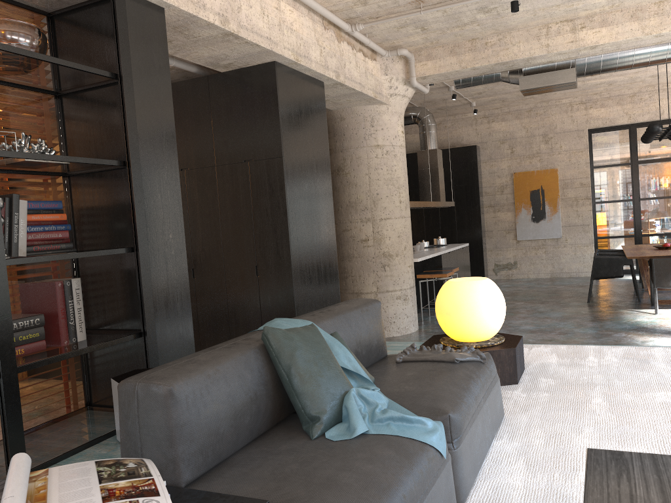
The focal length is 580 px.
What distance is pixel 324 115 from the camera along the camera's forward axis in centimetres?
601

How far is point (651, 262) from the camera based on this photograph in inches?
315

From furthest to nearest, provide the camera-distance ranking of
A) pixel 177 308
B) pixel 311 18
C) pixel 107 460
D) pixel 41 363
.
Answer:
pixel 311 18 → pixel 177 308 → pixel 41 363 → pixel 107 460

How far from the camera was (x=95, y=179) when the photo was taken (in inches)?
144

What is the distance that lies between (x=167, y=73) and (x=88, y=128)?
2.00ft

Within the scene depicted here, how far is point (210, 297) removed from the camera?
5.62 m

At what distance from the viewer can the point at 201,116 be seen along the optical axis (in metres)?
5.50

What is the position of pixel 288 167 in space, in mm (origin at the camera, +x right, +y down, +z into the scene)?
(-424, -762, 5260)

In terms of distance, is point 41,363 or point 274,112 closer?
point 41,363

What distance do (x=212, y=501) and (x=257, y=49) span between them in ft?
13.1

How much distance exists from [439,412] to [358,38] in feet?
16.7

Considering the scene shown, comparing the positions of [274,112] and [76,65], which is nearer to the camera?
[76,65]

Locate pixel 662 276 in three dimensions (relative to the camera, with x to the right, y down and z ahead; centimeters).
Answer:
(437, 33, 778)

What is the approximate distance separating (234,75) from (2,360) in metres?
3.46

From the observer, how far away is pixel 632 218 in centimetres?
1217

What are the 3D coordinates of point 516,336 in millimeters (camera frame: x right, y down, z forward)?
(1226, 574, 3933)

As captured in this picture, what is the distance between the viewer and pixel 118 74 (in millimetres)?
3406

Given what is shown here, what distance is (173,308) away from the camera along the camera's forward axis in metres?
3.70

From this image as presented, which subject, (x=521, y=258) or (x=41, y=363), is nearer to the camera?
(x=41, y=363)

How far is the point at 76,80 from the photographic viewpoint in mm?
3462

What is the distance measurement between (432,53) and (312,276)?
353cm

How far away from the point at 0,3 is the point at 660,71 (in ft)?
34.7

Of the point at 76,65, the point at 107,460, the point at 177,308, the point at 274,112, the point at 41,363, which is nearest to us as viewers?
the point at 107,460
